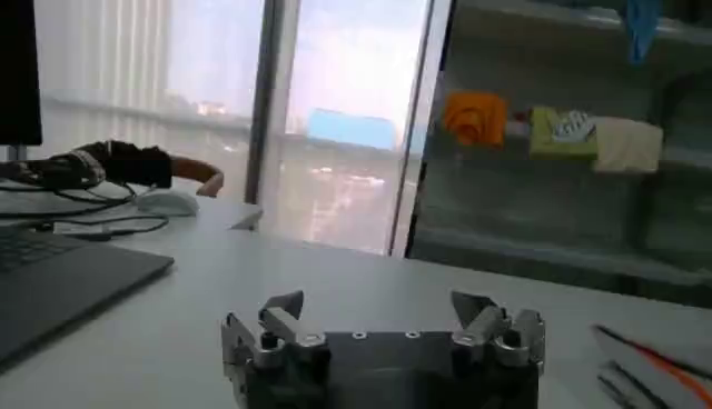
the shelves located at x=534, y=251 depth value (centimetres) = 113
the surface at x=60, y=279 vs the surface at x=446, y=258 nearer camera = surface at x=60, y=279
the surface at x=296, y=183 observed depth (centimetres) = 177
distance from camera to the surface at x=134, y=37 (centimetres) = 172
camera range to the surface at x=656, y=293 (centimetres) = 136
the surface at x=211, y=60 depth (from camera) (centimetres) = 172
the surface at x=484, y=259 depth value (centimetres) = 150
